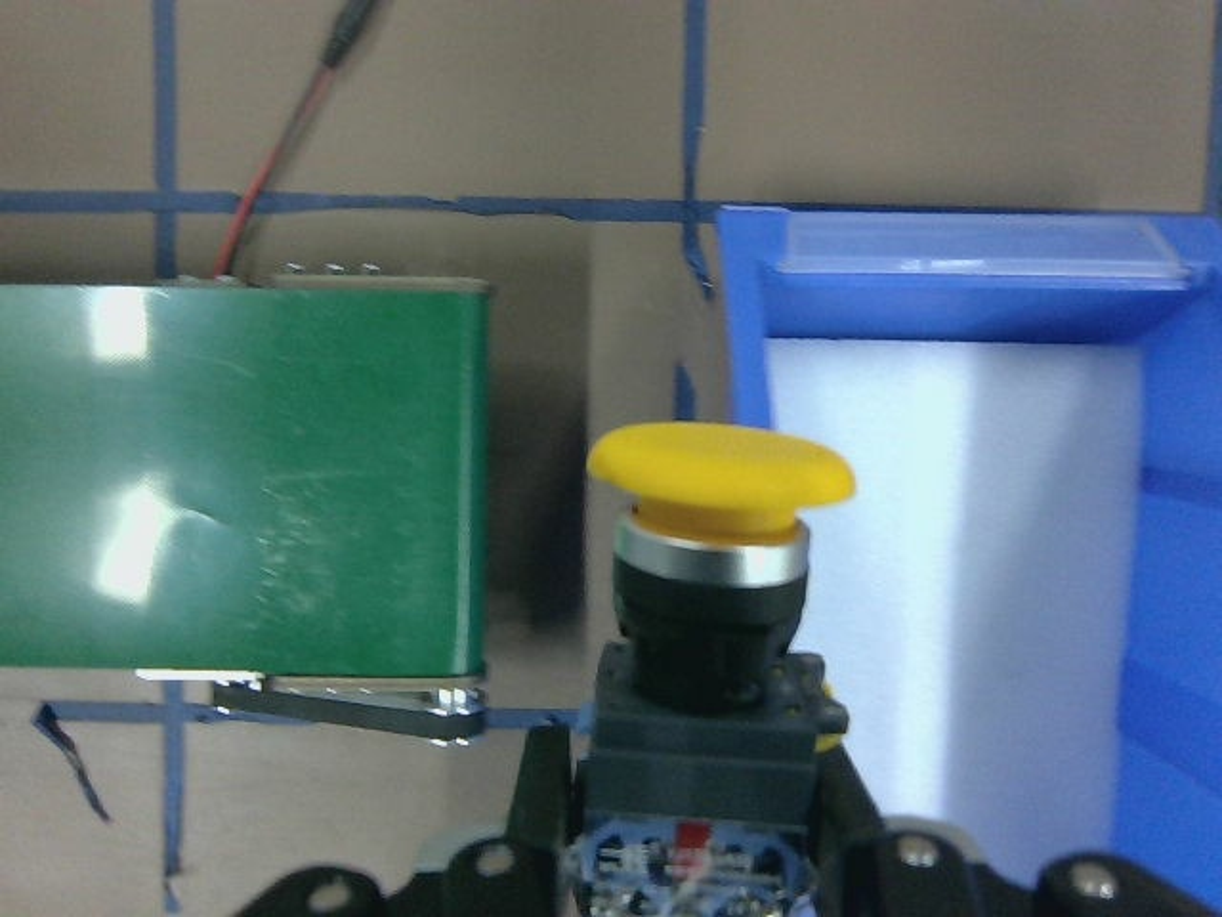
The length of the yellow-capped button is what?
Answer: 42 millimetres
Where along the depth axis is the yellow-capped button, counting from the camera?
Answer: 137 millimetres
